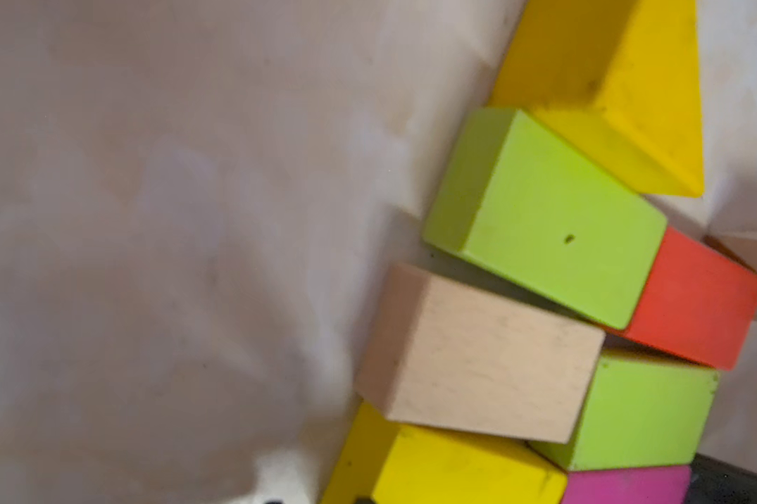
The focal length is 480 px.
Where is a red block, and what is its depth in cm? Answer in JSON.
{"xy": [699, 297], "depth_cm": 13.4}
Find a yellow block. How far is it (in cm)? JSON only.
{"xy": [601, 57], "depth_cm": 8.6}
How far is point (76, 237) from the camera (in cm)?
7.9
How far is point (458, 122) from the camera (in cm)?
10.7
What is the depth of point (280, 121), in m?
0.090
